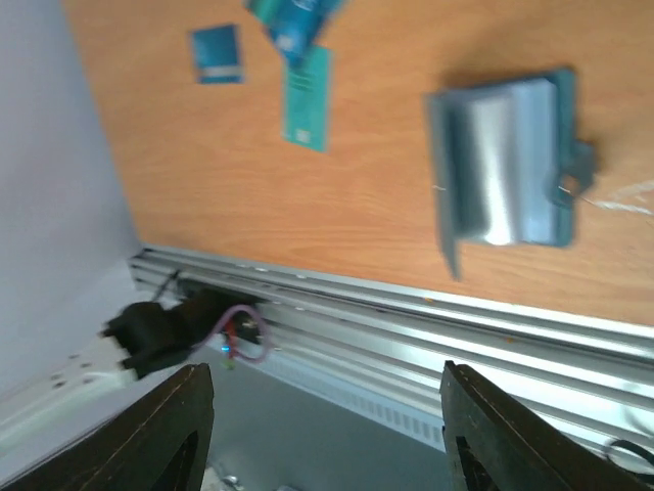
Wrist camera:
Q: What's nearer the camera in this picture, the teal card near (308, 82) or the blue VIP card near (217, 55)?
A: The teal card.
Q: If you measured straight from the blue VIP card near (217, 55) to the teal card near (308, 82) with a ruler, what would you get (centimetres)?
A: Roughly 13.2 cm.
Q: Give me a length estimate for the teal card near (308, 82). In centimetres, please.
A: Roughly 7.8 cm.
